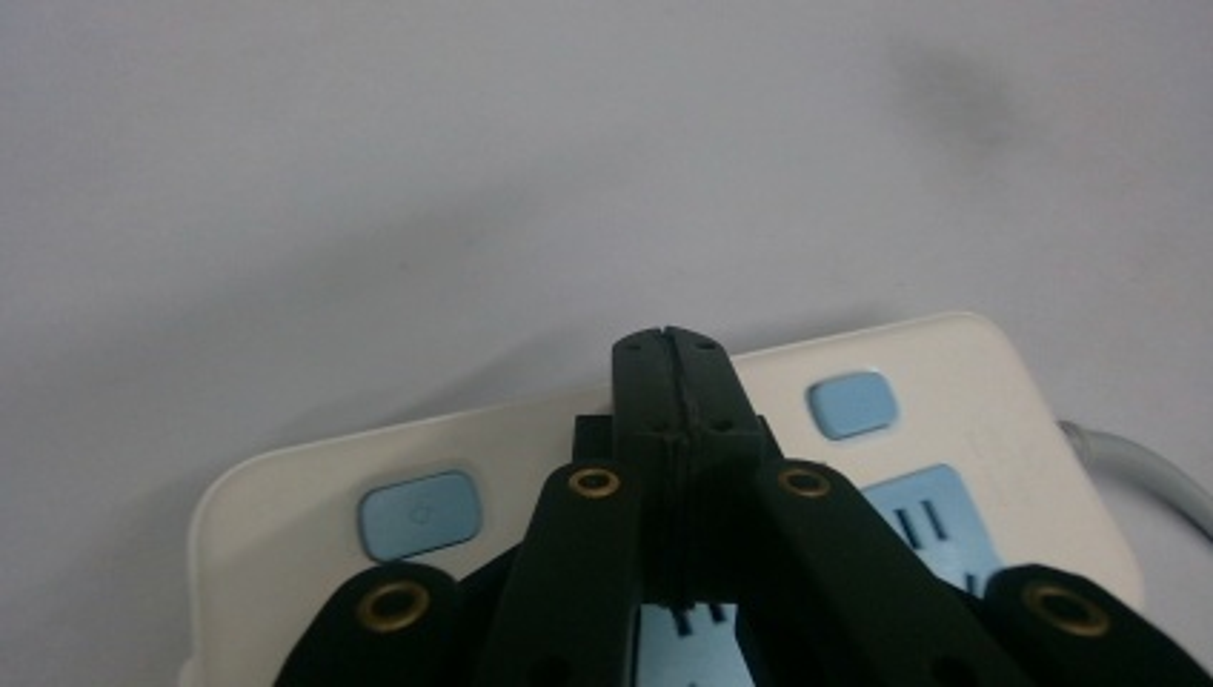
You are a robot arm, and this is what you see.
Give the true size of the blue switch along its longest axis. Around 1.9 centimetres, longest side.
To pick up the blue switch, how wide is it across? Maybe 1.1 centimetres.
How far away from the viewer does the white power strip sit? Depth: 13.5 centimetres.
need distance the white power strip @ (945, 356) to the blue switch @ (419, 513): 11.3 centimetres
